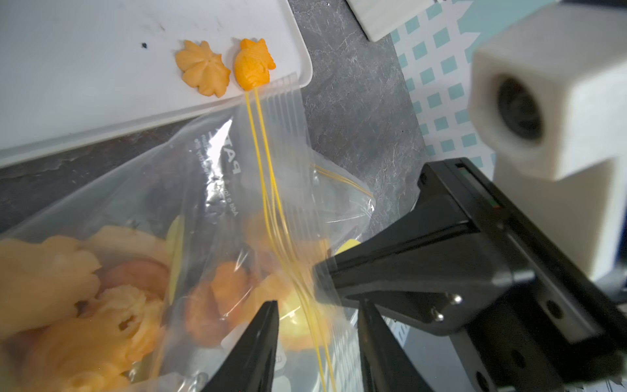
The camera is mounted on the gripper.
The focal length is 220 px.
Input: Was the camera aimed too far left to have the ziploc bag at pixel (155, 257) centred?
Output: No
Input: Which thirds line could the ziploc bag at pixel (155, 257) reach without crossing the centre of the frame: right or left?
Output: Left
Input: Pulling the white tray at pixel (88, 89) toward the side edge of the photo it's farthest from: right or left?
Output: Right
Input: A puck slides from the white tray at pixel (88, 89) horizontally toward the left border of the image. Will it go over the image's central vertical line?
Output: No
